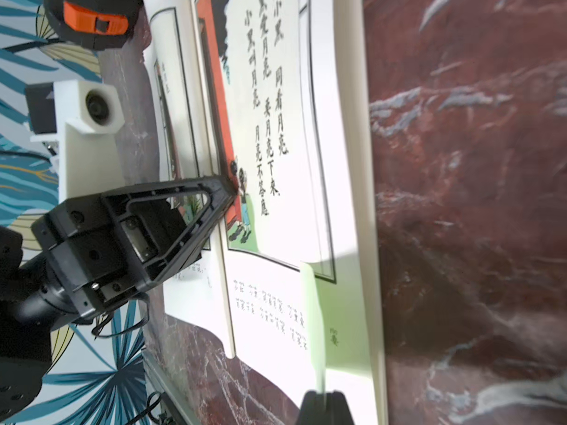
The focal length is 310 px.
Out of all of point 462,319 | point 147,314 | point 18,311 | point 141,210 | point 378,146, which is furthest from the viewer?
point 147,314

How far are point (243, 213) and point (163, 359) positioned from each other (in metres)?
0.431

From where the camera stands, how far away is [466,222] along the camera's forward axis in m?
0.089

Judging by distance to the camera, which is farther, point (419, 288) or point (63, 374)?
point (63, 374)

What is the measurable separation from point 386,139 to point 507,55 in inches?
1.69

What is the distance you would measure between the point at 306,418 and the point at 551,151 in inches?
3.44

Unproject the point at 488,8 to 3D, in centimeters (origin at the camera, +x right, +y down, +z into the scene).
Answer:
(5.5, -5.1, 7.9)

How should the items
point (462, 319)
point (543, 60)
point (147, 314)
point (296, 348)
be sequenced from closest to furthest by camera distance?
1. point (543, 60)
2. point (462, 319)
3. point (296, 348)
4. point (147, 314)

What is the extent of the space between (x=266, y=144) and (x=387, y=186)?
0.082 metres

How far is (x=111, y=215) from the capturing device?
22.1cm

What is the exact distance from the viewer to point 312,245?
0.148 meters

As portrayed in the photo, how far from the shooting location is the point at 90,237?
0.703 ft

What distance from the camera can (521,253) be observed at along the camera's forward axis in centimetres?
7.7

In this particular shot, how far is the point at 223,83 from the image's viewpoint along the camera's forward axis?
0.212 metres

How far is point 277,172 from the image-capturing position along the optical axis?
0.553ft

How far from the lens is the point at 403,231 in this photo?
0.358 ft

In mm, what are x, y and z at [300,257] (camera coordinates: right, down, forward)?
(10, 22, 158)

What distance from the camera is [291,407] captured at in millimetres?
195

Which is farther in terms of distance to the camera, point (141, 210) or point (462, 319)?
point (141, 210)

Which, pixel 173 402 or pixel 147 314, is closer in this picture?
pixel 173 402

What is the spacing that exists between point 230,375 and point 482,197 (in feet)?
0.863

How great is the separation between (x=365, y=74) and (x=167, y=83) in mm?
183

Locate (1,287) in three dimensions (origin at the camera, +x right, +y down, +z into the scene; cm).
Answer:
(-19.0, 4.9, 23.8)
